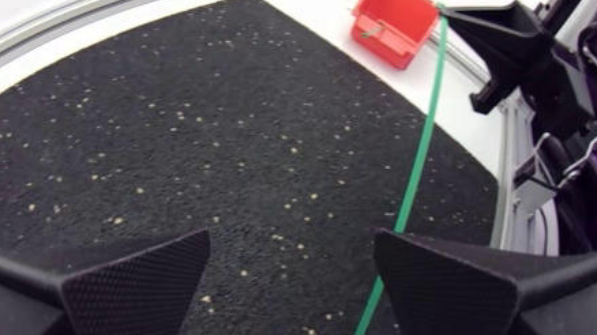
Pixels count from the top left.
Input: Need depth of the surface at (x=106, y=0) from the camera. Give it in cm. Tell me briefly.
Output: The surface at (x=106, y=0) sits 37 centimetres from the camera.
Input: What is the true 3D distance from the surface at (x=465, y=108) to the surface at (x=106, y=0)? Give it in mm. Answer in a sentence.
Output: In the real scene, the surface at (x=465, y=108) and the surface at (x=106, y=0) are separated by 719 millimetres, point to point.
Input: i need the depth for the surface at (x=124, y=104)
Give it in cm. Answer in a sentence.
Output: The camera sees the surface at (x=124, y=104) at a depth of 30 centimetres.
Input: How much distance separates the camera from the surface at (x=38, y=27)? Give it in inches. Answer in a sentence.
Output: The distance between the lens and the surface at (x=38, y=27) is 12 inches.
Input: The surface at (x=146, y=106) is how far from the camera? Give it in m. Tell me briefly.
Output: The surface at (x=146, y=106) sits 0.31 metres from the camera.
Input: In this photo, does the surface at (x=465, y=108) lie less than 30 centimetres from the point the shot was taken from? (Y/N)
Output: N.
